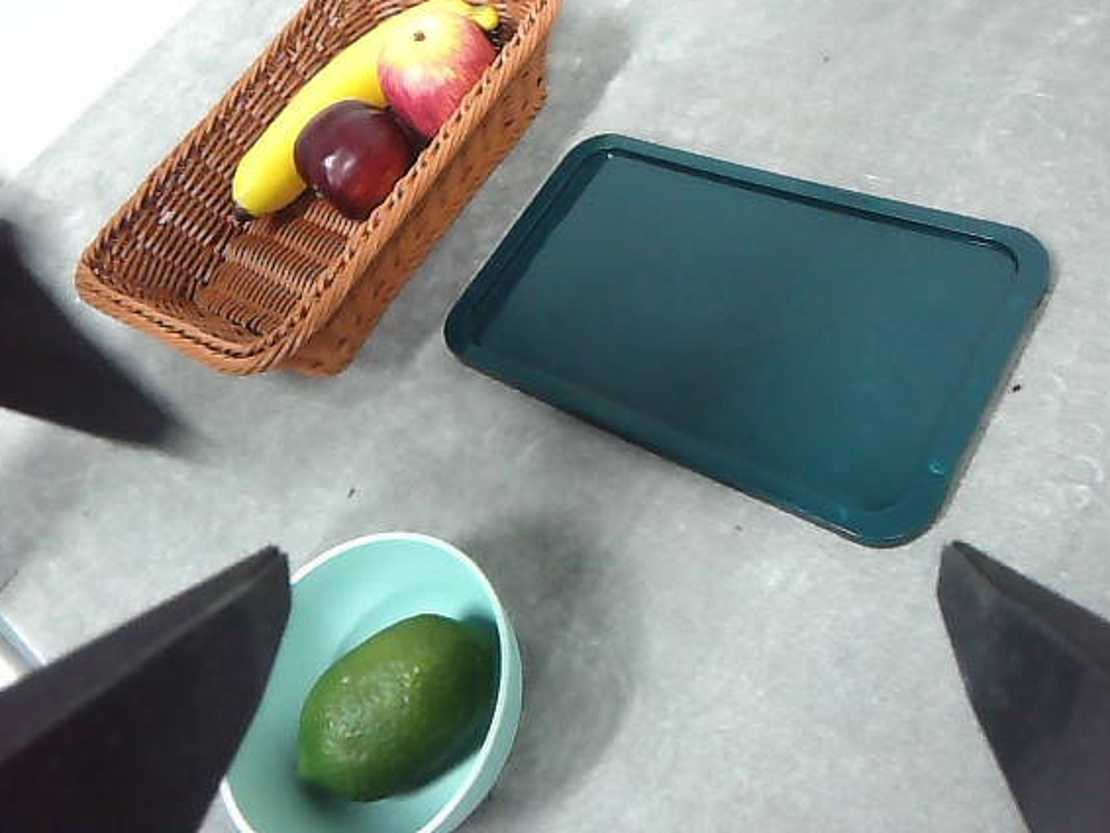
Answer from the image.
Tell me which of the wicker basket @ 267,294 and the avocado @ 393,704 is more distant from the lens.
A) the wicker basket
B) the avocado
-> A)
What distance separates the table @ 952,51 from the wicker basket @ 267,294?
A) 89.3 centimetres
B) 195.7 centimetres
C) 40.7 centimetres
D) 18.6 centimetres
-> C)
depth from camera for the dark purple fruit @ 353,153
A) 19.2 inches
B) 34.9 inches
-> A)
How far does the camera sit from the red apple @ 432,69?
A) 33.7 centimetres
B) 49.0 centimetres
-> B)
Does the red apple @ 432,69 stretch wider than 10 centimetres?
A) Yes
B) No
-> B)
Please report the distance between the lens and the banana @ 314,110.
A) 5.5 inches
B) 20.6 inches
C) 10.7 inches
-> B)
